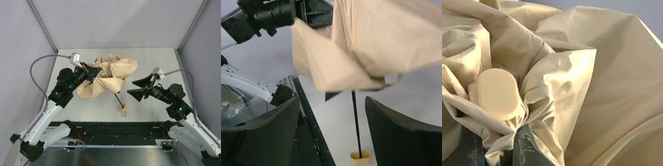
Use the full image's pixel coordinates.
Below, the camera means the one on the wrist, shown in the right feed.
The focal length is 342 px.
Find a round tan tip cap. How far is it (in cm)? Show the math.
Position in the image: (497, 94)
Opposite edges: (478, 76), (521, 111)
Span in pixels = sqrt((521 - 478)**2 + (111 - 76)**2) = 55 px
Actual span ~ 2.1 cm
Depth = focal length * actual span / span in pixels = 342 * 2.1 / 55 = 13.1 cm
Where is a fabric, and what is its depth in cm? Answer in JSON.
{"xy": [499, 147], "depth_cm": 10.8}
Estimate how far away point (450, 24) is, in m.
0.162
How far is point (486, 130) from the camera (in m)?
0.111
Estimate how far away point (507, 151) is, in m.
0.106
